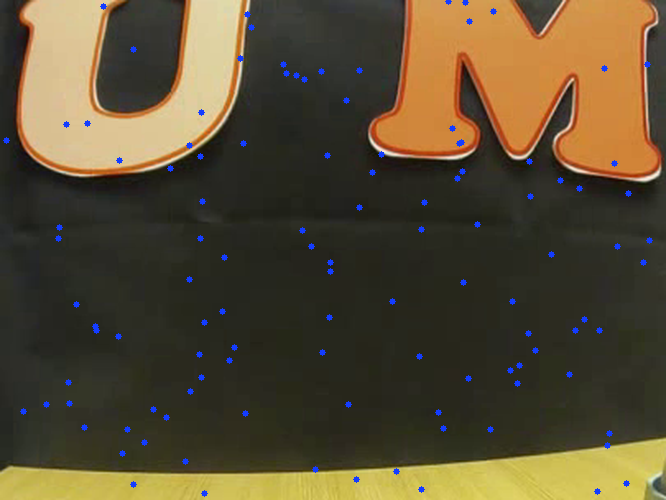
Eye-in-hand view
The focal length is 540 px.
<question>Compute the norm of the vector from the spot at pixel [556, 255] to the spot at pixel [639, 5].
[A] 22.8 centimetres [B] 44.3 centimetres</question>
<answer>B</answer>
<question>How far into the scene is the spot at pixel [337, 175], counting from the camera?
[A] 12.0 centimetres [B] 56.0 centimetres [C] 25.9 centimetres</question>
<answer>B</answer>
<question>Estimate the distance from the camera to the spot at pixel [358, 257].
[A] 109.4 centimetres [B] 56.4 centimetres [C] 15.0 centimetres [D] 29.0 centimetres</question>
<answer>B</answer>
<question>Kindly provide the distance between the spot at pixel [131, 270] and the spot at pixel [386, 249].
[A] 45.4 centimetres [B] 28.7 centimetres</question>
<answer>B</answer>
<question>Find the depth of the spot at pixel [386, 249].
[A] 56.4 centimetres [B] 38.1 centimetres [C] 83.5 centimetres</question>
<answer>A</answer>
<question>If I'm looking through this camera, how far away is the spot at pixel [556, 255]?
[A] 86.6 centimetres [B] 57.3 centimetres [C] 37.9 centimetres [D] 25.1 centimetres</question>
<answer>B</answer>
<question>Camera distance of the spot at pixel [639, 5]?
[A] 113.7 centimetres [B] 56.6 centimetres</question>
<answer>B</answer>
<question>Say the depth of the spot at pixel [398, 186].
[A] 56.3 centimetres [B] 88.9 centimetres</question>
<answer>A</answer>
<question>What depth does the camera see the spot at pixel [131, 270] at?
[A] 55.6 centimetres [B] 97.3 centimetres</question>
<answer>A</answer>
